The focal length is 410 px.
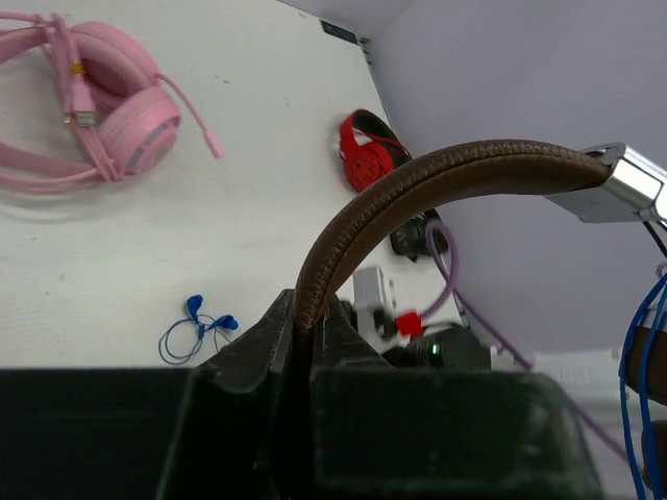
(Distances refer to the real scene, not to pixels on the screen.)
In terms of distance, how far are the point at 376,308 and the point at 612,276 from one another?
21.63 inches

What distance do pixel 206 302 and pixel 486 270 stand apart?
0.582 metres

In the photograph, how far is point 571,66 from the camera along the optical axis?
0.679m

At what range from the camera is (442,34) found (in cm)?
83.5

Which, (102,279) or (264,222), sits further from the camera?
(264,222)

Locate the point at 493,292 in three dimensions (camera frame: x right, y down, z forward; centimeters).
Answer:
(33.9, 7.7, 82.3)

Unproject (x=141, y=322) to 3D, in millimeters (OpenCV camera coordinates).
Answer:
(-194, 72, 428)

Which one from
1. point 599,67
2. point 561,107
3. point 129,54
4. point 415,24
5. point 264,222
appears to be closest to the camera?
point 129,54

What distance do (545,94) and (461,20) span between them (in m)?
0.236

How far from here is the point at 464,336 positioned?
36.5cm

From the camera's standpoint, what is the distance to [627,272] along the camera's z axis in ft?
2.156

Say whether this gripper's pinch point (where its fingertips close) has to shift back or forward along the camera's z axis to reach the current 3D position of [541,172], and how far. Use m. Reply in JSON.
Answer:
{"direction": "back", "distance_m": 0.032}

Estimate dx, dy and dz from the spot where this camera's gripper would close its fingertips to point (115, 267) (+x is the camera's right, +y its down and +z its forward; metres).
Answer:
(-0.217, -0.003, 0.281)

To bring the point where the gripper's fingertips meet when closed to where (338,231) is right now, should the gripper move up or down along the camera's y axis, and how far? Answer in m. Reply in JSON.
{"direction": "up", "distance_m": 0.023}

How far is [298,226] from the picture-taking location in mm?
612

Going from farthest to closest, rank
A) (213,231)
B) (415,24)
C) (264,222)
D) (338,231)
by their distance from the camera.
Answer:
(415,24) > (264,222) > (213,231) > (338,231)

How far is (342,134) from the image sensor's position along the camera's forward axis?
0.688 metres

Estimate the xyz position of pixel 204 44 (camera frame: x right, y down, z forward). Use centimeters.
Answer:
(-18.4, -31.9, 61.6)

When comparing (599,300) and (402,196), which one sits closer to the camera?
(402,196)

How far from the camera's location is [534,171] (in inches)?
4.61

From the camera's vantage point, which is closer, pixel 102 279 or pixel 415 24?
pixel 102 279

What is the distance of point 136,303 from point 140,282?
0.023 metres

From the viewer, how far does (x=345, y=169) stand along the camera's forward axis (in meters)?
0.696

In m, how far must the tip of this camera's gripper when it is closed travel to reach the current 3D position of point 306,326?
0.041

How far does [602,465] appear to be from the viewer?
689 mm

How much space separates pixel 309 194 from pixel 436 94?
0.413 m

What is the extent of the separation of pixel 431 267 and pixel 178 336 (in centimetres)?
50.6
